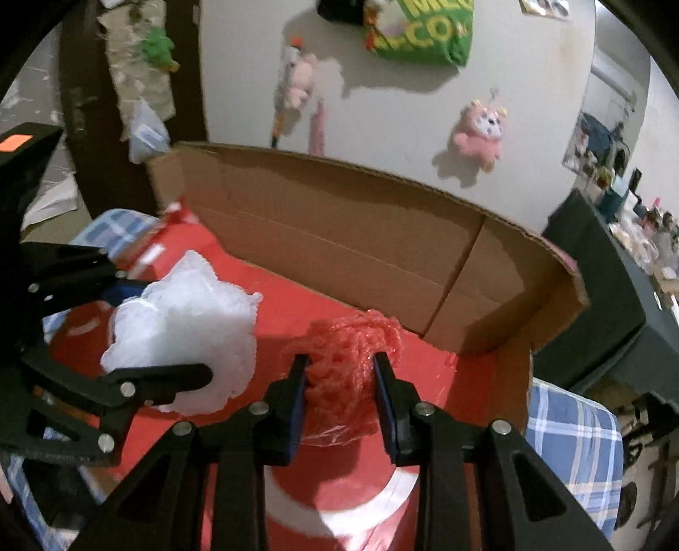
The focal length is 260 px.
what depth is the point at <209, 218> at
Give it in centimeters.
~26 centimeters
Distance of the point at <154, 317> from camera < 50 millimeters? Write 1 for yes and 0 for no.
0
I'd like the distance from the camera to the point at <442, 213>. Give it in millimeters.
~145 millimeters
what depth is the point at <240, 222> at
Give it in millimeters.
~239 millimeters
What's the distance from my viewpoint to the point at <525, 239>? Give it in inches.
~5 inches
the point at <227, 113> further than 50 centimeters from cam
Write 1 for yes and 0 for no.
1
